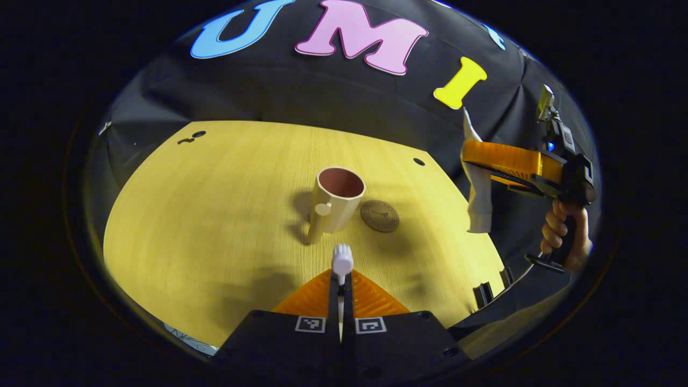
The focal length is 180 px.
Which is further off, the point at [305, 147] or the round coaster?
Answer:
The point at [305, 147].
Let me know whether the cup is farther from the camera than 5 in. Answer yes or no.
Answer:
Yes.
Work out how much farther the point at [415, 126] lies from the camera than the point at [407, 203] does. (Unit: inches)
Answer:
About 6 in.
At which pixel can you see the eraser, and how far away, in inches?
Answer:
I don't see the eraser anywhere in the frame.
